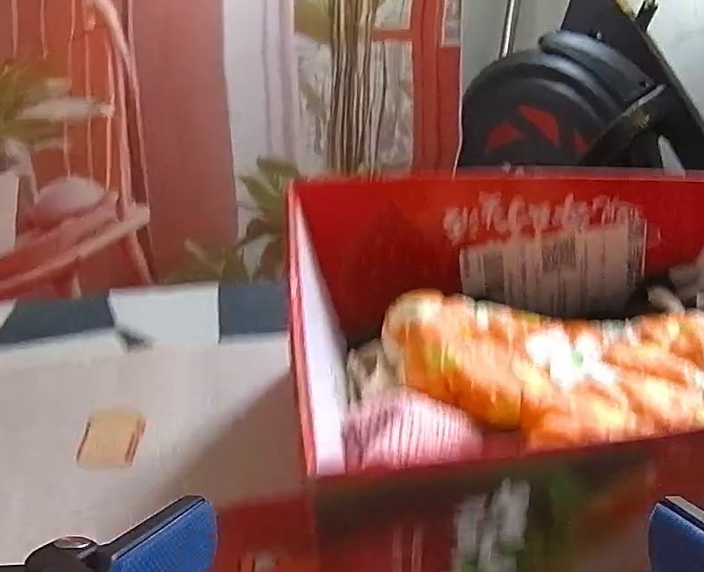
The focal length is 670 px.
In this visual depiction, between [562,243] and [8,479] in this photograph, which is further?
[562,243]

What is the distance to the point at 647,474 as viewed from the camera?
0.214 meters

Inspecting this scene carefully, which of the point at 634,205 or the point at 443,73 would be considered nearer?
the point at 634,205

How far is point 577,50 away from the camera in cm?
106.6

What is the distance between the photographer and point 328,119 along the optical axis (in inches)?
34.09

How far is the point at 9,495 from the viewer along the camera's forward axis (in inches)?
13.78

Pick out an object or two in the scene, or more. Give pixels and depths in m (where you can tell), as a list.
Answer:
- red cardboard box (623, 493): 0.218 m
- exercise bike (668, 96): 0.972 m
- orange flowered cloth (578, 375)
- light patterned cloth (21, 448): 0.383 m
- pink striped cloth (407, 434)

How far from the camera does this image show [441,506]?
0.690 ft

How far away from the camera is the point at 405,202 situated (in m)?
0.399

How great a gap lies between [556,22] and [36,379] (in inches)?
50.72

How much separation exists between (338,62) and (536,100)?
0.487 metres

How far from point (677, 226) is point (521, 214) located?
11.7 cm

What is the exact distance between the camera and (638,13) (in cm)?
96.9

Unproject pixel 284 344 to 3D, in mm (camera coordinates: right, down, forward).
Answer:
(-48, 41, 475)

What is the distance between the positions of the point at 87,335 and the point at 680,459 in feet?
1.401

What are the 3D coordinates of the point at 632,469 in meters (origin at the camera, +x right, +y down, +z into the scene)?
(0.096, 0.063, 0.212)

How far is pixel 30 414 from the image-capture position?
0.411 meters

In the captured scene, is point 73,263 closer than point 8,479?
No
